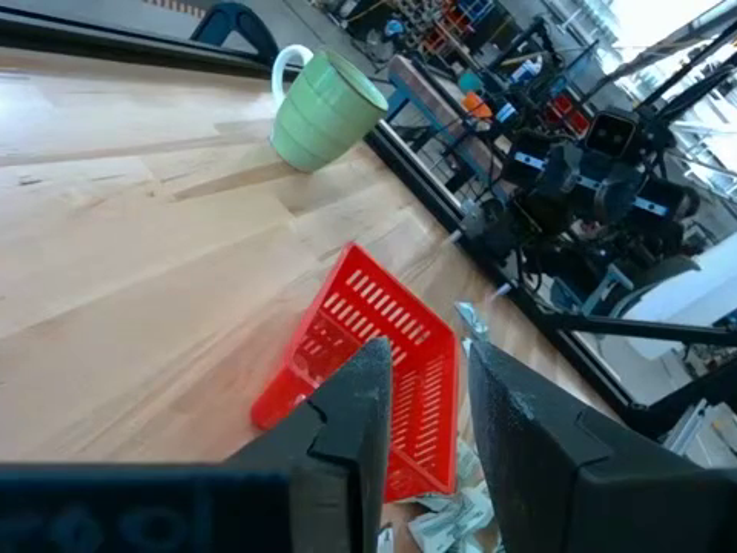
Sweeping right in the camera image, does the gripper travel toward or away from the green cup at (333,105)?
away from
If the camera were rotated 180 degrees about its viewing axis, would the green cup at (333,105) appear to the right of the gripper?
yes
